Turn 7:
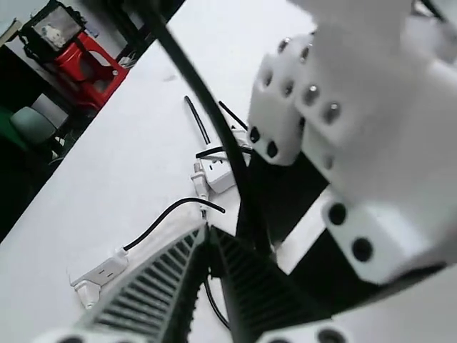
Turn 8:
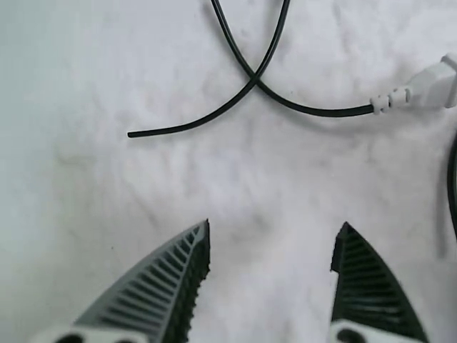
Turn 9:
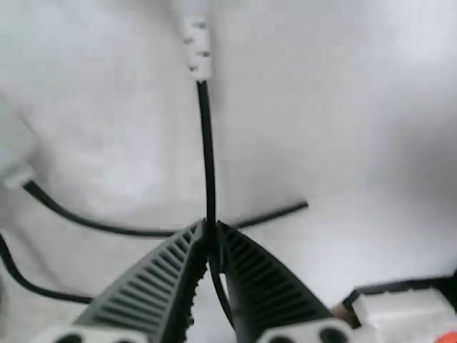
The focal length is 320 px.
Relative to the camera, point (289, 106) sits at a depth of 12.5 cm.
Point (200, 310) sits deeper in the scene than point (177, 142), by 6.4 cm.
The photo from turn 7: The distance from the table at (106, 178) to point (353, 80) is 32.4 cm.
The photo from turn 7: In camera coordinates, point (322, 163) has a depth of 8.0 cm.
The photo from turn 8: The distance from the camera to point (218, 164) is 15.7 cm.
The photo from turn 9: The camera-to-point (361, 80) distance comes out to 12.2 cm.
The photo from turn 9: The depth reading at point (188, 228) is 12.0 cm.
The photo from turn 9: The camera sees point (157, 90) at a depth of 11.5 cm.
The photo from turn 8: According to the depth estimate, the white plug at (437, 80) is 13.1 cm from the camera.
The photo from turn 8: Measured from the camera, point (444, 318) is 13.5 cm away.
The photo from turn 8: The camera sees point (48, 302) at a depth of 16.4 cm.
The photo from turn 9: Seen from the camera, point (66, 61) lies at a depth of 10.5 cm.
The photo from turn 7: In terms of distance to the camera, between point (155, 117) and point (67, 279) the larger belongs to point (155, 117).
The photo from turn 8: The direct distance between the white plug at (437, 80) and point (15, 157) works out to 20.6 cm.
